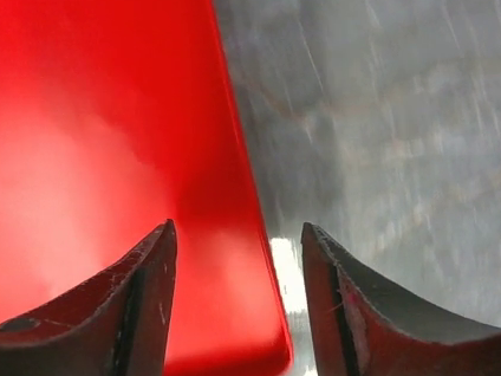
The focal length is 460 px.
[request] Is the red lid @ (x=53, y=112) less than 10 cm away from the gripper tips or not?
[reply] Yes
